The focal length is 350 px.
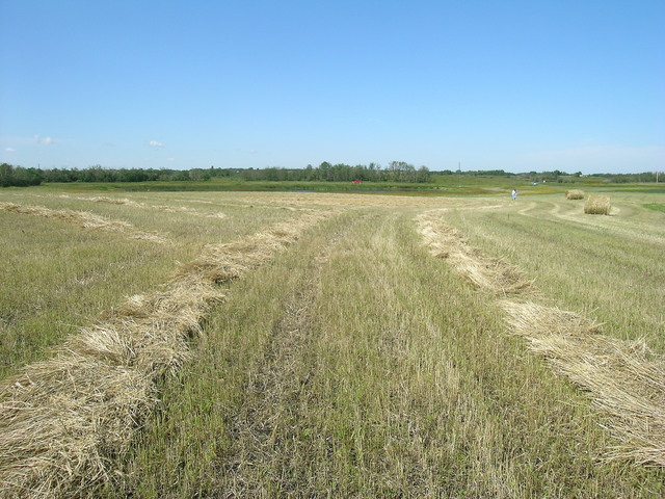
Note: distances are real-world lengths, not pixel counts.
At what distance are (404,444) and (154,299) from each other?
4.93m

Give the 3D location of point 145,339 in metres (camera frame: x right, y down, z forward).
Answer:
(-2.54, 1.22, 4.72)

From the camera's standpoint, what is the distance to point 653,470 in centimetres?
286

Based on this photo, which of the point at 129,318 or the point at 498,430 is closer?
the point at 498,430

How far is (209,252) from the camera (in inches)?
408

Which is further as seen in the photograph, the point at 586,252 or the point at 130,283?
the point at 586,252

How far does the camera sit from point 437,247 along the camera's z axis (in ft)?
38.6

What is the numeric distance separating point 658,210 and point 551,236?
24773 millimetres

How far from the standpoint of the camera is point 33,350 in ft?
14.4

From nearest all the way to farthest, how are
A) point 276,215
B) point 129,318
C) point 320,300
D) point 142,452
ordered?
point 142,452 < point 129,318 < point 320,300 < point 276,215

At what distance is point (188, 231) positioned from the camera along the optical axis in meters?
14.8

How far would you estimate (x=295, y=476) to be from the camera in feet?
9.13

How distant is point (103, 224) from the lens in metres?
14.7

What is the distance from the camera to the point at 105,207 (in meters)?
22.0

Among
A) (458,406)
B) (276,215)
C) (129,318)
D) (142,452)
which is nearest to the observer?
(142,452)

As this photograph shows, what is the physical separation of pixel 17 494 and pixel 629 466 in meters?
4.74

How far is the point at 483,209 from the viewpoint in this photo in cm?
3434

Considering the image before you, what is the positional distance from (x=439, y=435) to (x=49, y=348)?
4.63 metres

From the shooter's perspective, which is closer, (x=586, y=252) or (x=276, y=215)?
(x=586, y=252)

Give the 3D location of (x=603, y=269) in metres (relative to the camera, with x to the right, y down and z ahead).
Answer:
(7.61, 0.57, 9.77)

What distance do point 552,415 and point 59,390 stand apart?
5.01m

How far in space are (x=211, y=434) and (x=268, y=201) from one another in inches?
1537

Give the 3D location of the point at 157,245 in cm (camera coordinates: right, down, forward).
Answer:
(-575, -12, 1141)
